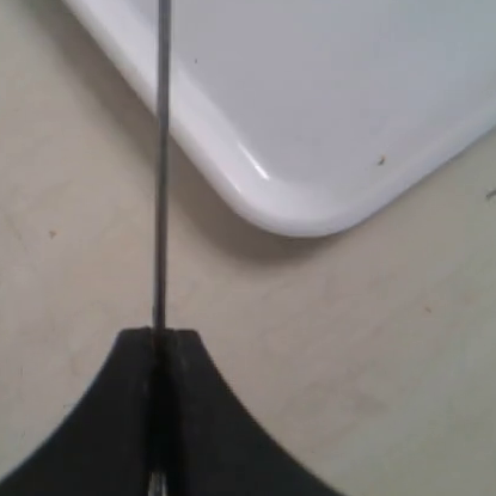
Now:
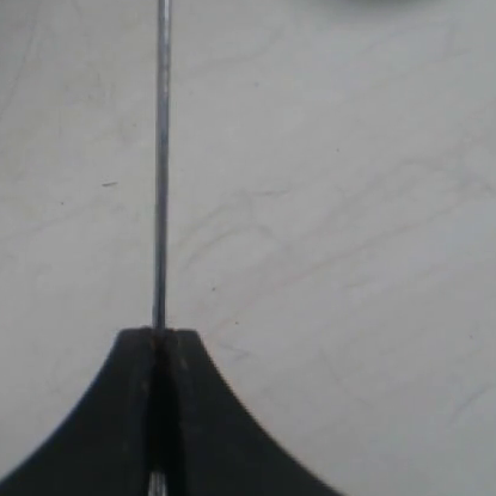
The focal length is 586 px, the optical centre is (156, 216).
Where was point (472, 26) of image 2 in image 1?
[342, 279]
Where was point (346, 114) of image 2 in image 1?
[255, 350]
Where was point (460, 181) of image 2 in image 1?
[354, 404]
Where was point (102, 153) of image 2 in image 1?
[55, 391]
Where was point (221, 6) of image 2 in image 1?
[148, 266]
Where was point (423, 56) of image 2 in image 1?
[308, 303]
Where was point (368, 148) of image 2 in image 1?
[277, 379]
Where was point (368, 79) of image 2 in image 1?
[269, 322]
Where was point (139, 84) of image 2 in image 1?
[85, 330]
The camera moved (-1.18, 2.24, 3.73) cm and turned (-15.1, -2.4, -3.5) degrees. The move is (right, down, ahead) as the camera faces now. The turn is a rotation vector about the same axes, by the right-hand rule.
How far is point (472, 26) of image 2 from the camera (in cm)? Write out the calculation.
In image 1: (342, 279)
Lens distortion: small
Without the rotation = (342, 279) rotated by (15.1, 2.4, 3.5) degrees = (371, 136)
Shift in y = 136 - 26 = 110 px
Pixels from centre = 136 - 216 = -80 px
Depth = (focal length · move down - pixels from centre · move ahead) / shift = (586 · 2.24 - (-80) · 3.73) / 110 = (1312.64 - (-298.4)) / 110 = 1611.04 / 110 = 14.6 cm
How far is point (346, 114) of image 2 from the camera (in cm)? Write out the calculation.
In image 1: (255, 350)
Lens distortion: small
Without the rotation = (255, 350) rotated by (15.1, 2.4, 3.5) degrees = (274, 200)
Shift in y = 200 - 114 = 86 px
Pixels from centre = 200 - 216 = -16 px
Depth = (focal length · move down - pixels from centre · move ahead) / shift = (586 · 2.24 - (-16) · 3.73) / 86 = (1312.64 - (-59.68)) / 86 = 1372.32 / 86 = 16.0 cm
